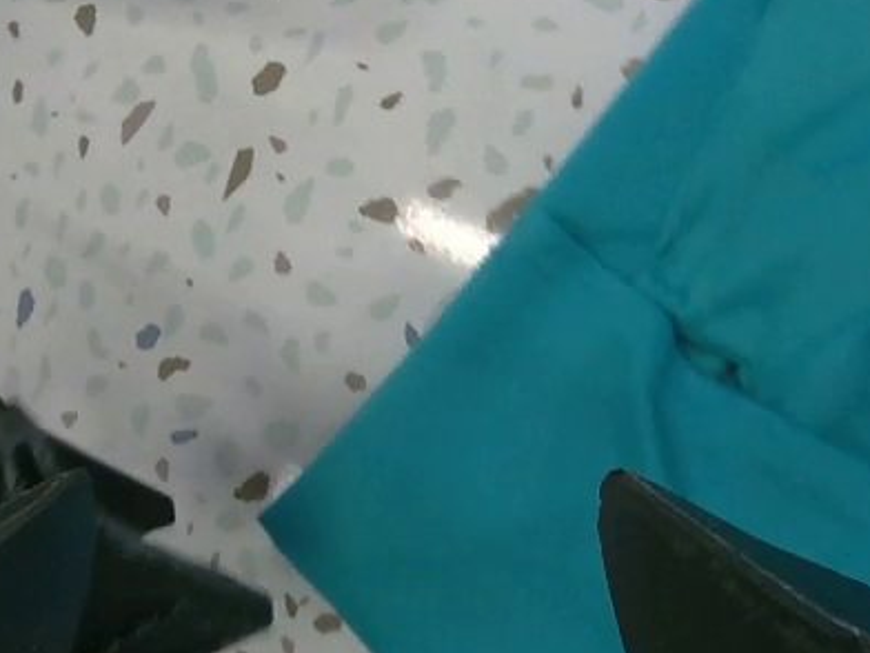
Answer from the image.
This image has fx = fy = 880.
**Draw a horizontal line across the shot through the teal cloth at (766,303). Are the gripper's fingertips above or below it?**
below

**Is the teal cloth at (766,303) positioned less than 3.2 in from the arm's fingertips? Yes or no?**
no

